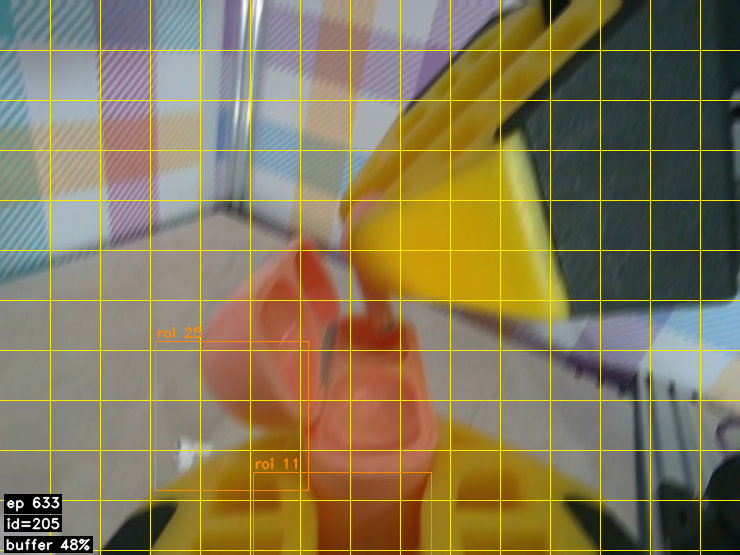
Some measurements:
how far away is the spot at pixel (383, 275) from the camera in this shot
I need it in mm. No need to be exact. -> about 90 mm
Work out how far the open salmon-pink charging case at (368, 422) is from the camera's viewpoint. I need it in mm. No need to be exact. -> about 76 mm
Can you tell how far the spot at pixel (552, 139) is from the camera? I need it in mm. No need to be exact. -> about 65 mm
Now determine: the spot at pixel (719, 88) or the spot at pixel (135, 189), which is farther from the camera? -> the spot at pixel (135, 189)
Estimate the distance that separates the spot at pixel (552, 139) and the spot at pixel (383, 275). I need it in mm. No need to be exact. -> about 40 mm
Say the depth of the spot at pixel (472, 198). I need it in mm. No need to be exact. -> about 71 mm
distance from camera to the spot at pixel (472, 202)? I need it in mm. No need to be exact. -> about 72 mm
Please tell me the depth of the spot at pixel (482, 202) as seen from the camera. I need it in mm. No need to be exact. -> about 71 mm
